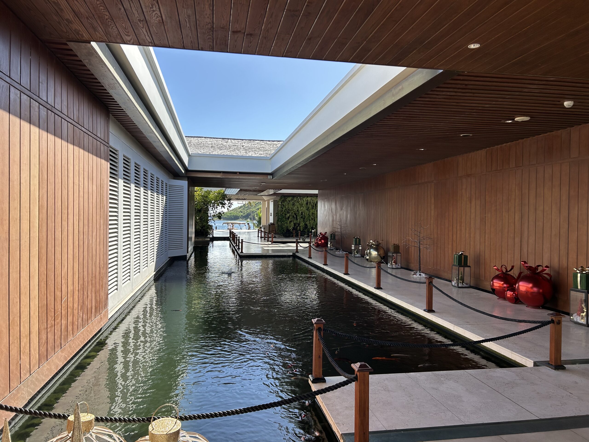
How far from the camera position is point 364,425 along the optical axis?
2.96 meters

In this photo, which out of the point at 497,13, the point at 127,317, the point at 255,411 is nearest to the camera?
the point at 497,13

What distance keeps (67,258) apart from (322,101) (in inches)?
262

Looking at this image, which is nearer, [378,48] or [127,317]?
[378,48]

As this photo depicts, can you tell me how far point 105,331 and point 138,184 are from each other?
408cm

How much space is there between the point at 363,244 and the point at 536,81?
12397mm

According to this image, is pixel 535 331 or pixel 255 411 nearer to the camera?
pixel 255 411

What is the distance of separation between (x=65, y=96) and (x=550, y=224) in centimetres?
800

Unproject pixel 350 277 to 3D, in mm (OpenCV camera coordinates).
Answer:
(1528, 1553, 10945)

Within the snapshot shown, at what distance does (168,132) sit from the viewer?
9.68m

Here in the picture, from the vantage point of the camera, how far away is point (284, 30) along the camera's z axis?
3363 millimetres

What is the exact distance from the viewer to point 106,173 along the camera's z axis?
21.2 feet

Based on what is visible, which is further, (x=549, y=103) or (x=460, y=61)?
(x=549, y=103)

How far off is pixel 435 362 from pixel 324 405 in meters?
2.06

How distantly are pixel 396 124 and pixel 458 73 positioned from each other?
8.31 ft

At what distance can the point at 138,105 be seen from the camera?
6414 mm

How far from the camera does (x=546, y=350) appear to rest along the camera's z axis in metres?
5.02

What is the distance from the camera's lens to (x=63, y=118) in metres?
4.53

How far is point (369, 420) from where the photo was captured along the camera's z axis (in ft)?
10.6

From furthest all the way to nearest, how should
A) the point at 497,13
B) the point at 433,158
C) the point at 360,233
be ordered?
the point at 360,233 > the point at 433,158 > the point at 497,13

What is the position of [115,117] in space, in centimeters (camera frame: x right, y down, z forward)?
(-313, -182, 699)

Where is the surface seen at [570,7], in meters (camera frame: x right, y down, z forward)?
(2.04, -1.58, 2.96)

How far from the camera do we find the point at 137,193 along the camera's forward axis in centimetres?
917
